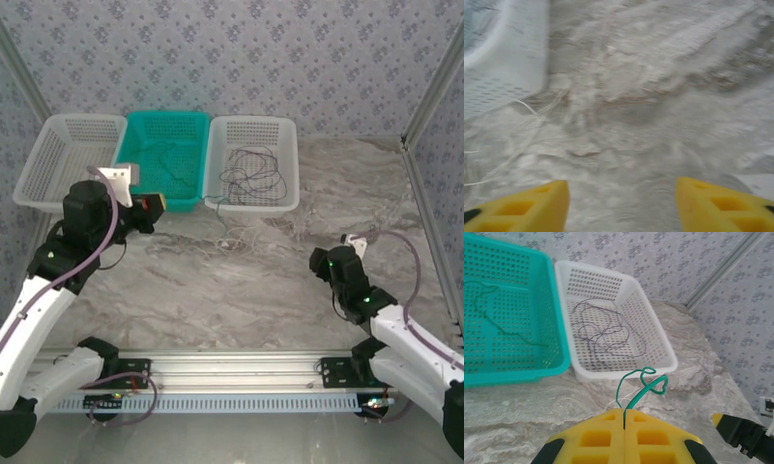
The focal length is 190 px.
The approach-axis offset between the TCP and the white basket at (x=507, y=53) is 122mm.
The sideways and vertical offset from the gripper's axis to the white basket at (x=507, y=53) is 110mm to the left and 50mm up.
